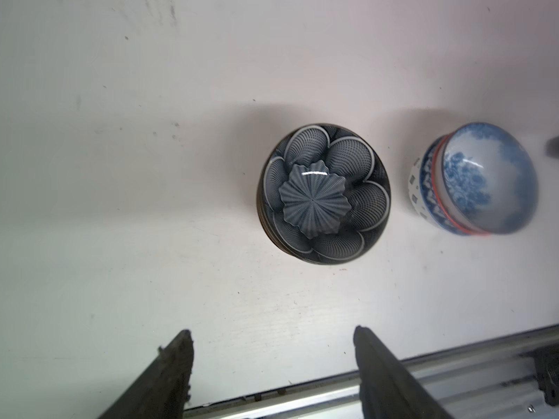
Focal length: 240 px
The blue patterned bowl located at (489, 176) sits 0.35 metres from the gripper's fingertips.
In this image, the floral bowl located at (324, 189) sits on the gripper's right.
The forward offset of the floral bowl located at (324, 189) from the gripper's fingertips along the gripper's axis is 0.16 metres.
